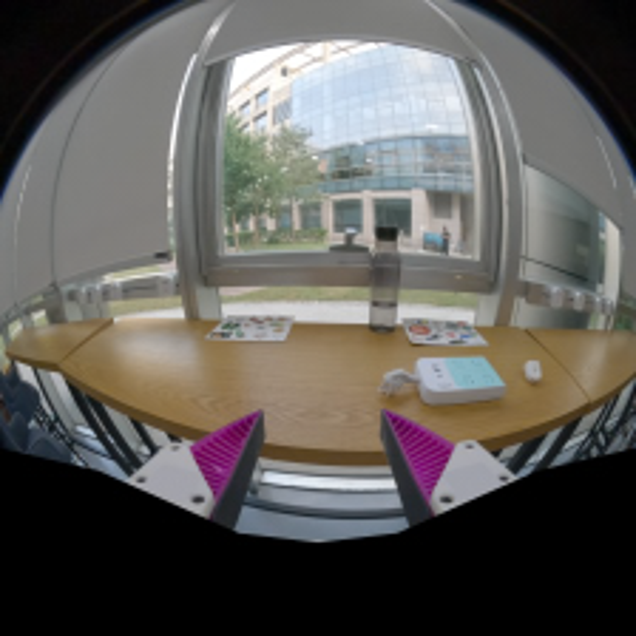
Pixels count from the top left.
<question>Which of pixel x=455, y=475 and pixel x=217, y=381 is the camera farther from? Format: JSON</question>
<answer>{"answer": "pixel x=217, y=381"}</answer>
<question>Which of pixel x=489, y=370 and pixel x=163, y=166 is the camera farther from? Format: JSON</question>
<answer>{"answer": "pixel x=163, y=166"}</answer>
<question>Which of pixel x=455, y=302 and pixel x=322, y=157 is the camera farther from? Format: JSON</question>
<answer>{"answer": "pixel x=455, y=302"}</answer>
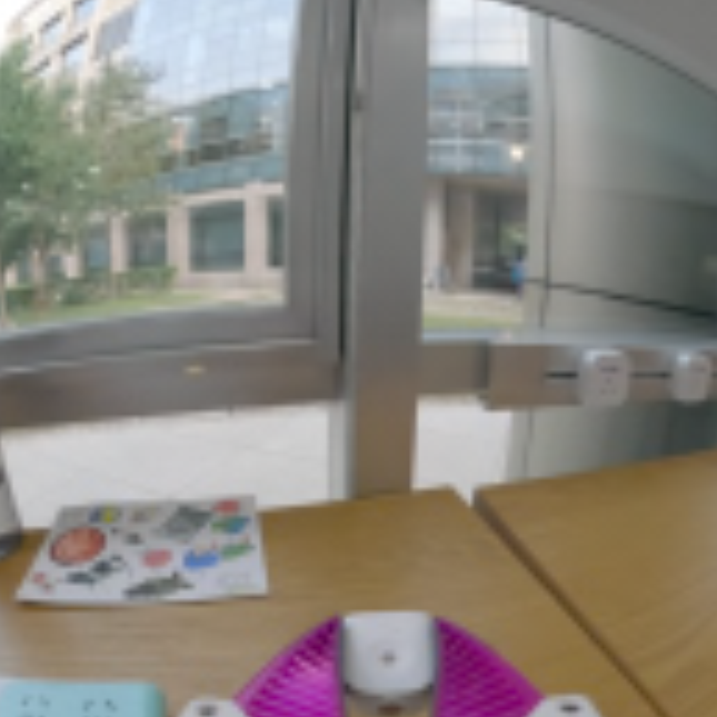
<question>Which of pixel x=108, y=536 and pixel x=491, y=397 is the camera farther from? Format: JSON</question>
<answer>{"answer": "pixel x=491, y=397"}</answer>
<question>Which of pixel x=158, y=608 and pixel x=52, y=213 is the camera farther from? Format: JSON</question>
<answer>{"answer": "pixel x=52, y=213"}</answer>
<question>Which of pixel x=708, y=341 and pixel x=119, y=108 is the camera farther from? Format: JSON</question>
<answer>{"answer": "pixel x=708, y=341"}</answer>
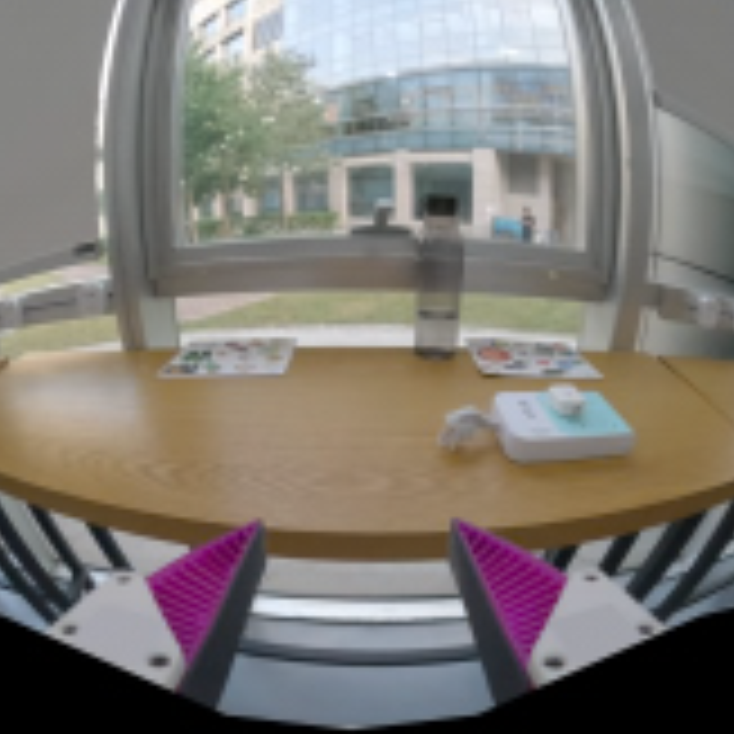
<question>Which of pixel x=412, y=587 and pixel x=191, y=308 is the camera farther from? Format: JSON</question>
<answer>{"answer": "pixel x=412, y=587"}</answer>
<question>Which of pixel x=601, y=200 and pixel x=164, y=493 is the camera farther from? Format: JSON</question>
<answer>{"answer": "pixel x=601, y=200"}</answer>
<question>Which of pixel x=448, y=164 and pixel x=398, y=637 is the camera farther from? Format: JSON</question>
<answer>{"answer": "pixel x=398, y=637"}</answer>
